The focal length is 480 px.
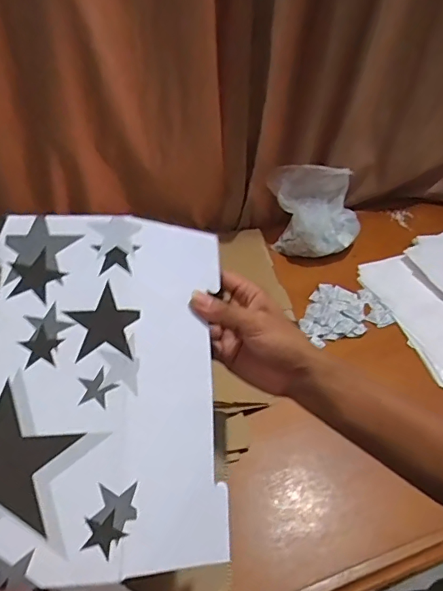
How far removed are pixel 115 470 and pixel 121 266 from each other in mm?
159

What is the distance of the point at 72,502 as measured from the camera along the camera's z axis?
0.339 metres

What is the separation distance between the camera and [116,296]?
0.390 m

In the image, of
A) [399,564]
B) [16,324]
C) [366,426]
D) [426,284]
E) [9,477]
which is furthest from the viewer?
[426,284]

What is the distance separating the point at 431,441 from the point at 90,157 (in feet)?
2.503

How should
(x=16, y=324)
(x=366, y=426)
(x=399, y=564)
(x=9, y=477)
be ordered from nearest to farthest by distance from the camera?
(x=9, y=477) → (x=16, y=324) → (x=366, y=426) → (x=399, y=564)

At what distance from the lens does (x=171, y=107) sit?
88.0 cm

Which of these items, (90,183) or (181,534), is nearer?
(181,534)

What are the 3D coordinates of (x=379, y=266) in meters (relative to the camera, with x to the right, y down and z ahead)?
(0.367, -0.067, 1.099)

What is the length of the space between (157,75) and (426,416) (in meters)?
0.702

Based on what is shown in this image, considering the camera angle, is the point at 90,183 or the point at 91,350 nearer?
the point at 91,350

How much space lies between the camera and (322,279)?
1118 mm

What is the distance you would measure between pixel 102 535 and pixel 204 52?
0.763 meters

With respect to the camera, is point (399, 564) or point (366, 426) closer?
point (366, 426)

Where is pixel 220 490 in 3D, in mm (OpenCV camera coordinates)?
(-1, 153, 371)

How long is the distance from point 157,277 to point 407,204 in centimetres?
106.7

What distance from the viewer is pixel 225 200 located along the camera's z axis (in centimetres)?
106.1

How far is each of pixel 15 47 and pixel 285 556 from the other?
2.821 ft

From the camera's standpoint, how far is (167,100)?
0.871 meters

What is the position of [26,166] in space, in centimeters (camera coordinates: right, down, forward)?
(-36.0, -23.8, 90.9)

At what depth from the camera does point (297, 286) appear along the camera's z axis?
112.3 centimetres

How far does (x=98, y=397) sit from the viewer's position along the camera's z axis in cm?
36.3

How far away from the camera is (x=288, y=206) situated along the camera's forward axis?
108.4cm
